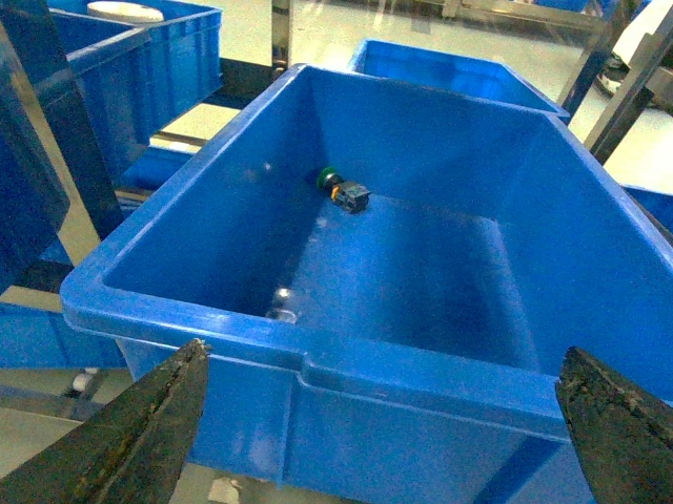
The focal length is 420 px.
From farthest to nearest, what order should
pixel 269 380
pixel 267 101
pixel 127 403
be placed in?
pixel 267 101 > pixel 269 380 > pixel 127 403

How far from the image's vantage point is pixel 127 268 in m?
0.211

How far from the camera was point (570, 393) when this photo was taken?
0.094 m

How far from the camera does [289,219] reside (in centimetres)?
55.4

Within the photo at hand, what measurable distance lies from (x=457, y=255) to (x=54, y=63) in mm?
458

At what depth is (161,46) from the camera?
0.672 meters

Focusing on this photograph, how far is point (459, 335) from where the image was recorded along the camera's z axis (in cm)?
44.3

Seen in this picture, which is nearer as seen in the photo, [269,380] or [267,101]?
[269,380]

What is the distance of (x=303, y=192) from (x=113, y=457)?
21.92 inches

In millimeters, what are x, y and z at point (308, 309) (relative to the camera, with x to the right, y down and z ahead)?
(-35, 50, 439)

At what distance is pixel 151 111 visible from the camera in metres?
0.688

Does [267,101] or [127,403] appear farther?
[267,101]

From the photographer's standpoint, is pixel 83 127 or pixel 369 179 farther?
pixel 369 179

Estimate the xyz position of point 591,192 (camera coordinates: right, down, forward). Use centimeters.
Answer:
(23.6, -6.5, 39.6)

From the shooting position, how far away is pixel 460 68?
92.3cm

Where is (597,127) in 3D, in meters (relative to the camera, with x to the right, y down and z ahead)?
(0.566, -0.298, 0.925)

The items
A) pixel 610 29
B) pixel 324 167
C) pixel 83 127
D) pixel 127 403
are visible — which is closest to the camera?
pixel 127 403

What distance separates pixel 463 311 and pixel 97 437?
44.3cm

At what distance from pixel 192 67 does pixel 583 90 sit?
0.801m

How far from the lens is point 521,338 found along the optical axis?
0.450m

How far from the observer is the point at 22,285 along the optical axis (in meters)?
0.411

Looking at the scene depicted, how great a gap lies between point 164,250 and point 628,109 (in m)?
0.978

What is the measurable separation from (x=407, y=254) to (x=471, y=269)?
0.274 ft
